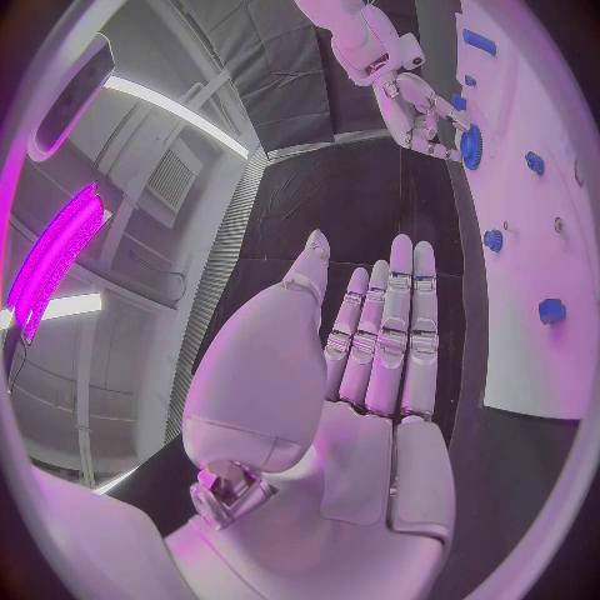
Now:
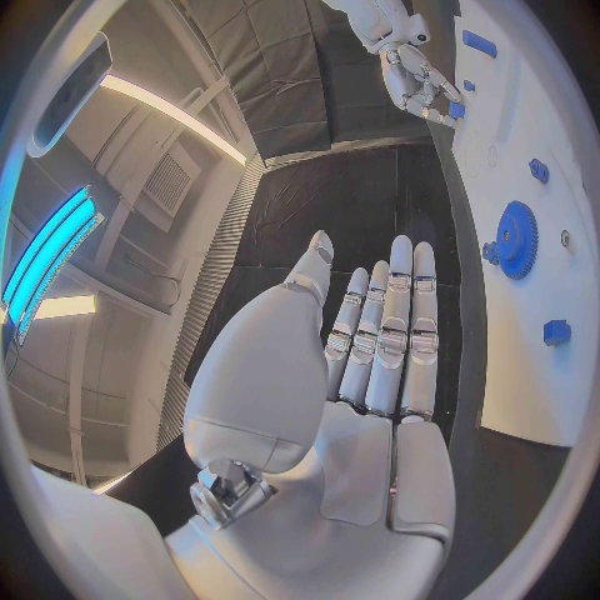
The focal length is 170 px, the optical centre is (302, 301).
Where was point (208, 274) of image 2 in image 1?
[213, 268]
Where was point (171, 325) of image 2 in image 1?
[178, 320]
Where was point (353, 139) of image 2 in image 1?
[356, 130]
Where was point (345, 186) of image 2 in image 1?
[349, 178]
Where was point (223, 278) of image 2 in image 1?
[228, 271]
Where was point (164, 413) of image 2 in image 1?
[172, 406]
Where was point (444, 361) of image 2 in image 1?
[448, 351]
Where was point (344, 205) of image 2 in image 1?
[348, 197]
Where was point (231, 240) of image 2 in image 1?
[235, 234]
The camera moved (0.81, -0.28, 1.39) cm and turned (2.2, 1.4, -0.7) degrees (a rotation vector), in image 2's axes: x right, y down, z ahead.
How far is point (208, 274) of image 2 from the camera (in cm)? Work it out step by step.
Match in image 1: (213, 268)
Lens distortion: too large to triangulate
Estimated depth ~ 133.2 cm
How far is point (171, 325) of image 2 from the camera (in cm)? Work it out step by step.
Match in image 1: (178, 320)
Lens distortion: too large to triangulate
Estimated depth ~ 132.9 cm
